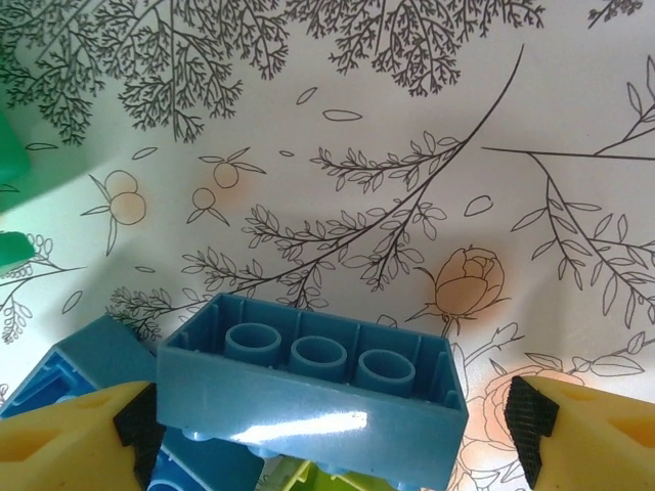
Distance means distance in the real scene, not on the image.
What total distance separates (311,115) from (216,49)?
0.028 m

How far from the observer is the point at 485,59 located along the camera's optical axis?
0.287 feet

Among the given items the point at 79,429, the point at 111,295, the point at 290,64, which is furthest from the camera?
the point at 111,295

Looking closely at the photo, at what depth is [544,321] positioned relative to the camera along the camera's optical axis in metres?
0.100

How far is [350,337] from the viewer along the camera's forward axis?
0.098 m

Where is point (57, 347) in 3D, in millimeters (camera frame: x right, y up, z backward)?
(-67, -25, -97)

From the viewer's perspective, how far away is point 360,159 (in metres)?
0.097

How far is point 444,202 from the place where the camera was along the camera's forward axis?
0.096 meters

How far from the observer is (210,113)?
99 mm

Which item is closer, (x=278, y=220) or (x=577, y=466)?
(x=577, y=466)

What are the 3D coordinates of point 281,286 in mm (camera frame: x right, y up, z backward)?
(-13, -11, -108)

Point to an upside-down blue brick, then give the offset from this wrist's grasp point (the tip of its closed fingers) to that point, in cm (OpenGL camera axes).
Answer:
(308,384), offset (-0.5, 0.9, 1.6)

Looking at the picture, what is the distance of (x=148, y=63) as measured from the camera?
9.9 cm

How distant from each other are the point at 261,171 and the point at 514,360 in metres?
0.082

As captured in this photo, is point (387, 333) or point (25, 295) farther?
point (25, 295)

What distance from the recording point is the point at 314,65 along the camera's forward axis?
0.093m

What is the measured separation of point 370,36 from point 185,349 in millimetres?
80

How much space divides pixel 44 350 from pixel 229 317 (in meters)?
0.072
